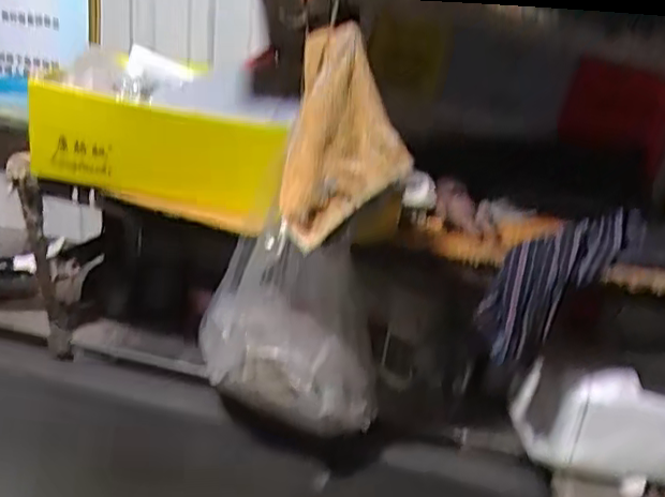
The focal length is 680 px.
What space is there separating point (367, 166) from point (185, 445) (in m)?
0.456

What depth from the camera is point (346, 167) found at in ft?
2.273

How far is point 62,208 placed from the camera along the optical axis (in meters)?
0.978

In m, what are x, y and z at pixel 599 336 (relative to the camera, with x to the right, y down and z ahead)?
(0.381, 0.127, 0.972)

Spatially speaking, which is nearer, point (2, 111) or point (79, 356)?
point (79, 356)

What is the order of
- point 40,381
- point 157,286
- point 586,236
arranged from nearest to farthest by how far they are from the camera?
point 586,236, point 40,381, point 157,286

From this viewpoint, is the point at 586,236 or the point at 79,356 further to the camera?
the point at 79,356

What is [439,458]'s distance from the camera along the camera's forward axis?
35.44 inches

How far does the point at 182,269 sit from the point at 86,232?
0.576ft

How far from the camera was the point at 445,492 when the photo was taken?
83.2cm

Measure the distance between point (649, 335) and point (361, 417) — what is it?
442 mm

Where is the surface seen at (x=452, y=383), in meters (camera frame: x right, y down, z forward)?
(0.170, 0.193, 0.965)

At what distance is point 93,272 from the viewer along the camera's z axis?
1138mm

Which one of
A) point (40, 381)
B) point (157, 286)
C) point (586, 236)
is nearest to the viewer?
point (586, 236)

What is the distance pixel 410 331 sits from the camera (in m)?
1.033

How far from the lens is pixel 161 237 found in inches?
36.78

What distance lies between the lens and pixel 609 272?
2.556 ft

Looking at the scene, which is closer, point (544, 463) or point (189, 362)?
point (544, 463)

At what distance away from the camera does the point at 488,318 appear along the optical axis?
0.796 meters

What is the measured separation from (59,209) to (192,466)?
0.420 meters

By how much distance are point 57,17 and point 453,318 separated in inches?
27.82

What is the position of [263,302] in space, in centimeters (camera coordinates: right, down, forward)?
(-8.5, 6.6, 83.3)

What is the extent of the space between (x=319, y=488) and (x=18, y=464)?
1.231ft
